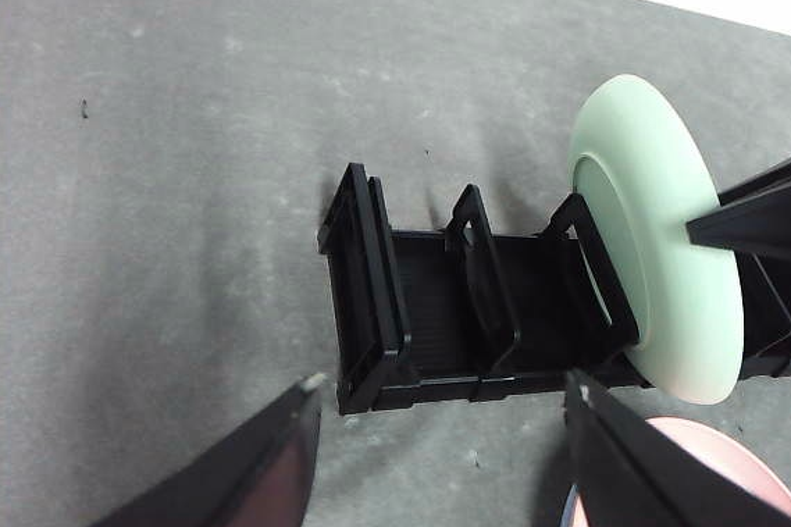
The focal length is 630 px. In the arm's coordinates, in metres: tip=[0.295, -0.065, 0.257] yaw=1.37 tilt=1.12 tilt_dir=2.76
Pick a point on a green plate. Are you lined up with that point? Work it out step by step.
Green plate: pixel (658, 228)
Going straight down, the gripper lands: below the picture
Offset right in the picture ≈ 0.133 m
Offset up in the picture ≈ 0.145 m
Picture right, in the arm's axes = (cos(yaw), sin(yaw)) = (cos(1.37), sin(1.37)) = (0.199, 0.980)
Picture up, in the arm's axes = (-sin(yaw), cos(yaw)) = (-0.980, 0.199)
Move = offset right × picture right + offset up × picture up = 0.133 × (0.199, 0.980) + 0.145 × (-0.980, 0.199) = (-0.116, 0.159) m
New position = tip + move = (0.295, -0.065) + (-0.116, 0.159) = (0.179, 0.094) m
Length of the move = √((-0.116)² + 0.159²) = 0.197 m
Lined up (within 0.02 m)? 0.197 ≥ 0.02, so no
